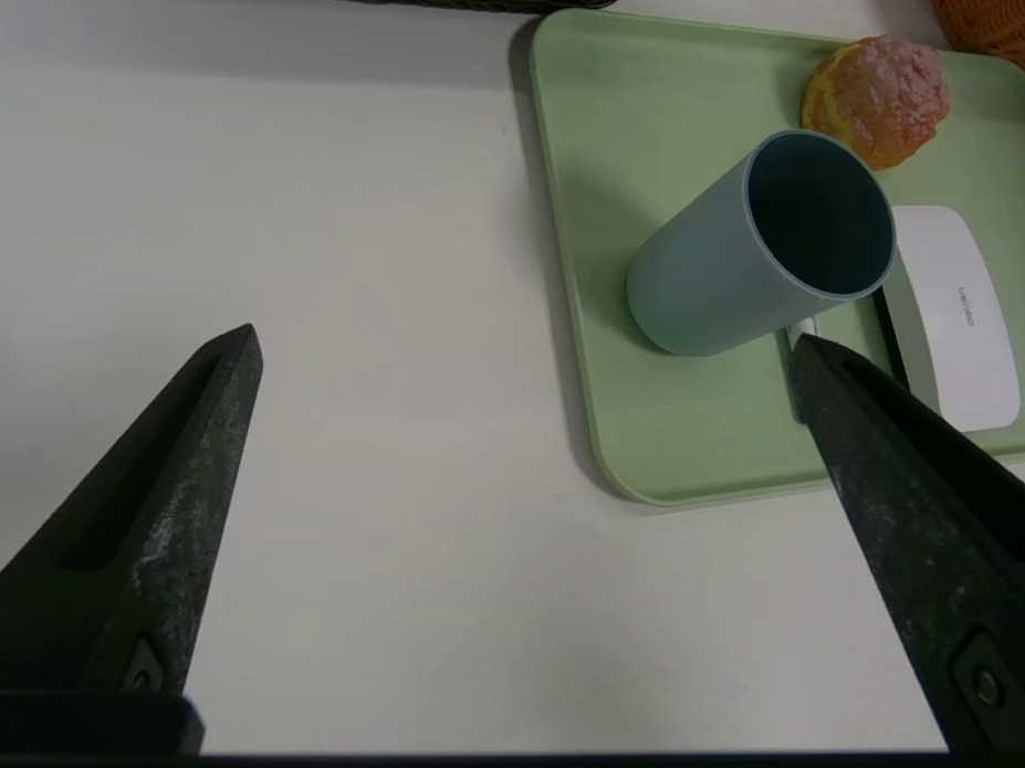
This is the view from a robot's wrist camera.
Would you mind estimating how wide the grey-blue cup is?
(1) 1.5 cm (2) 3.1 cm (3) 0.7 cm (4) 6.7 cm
4
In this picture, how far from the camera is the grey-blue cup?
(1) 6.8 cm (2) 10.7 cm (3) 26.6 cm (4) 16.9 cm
3
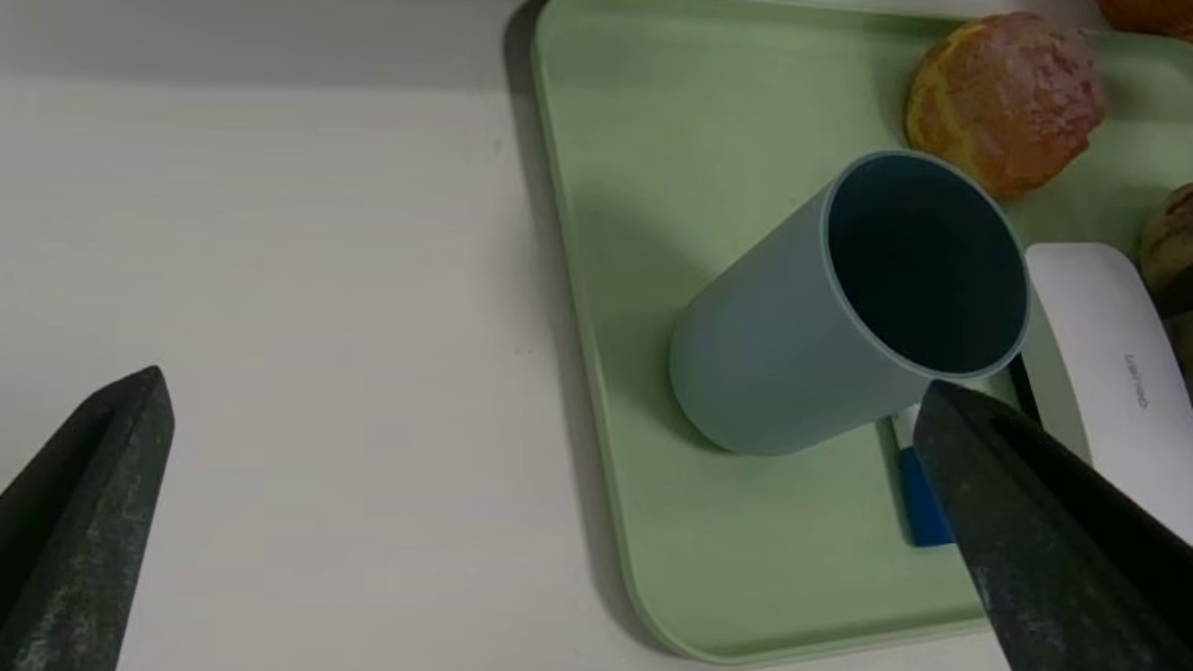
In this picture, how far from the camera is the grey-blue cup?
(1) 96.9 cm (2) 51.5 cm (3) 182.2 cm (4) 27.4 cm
4
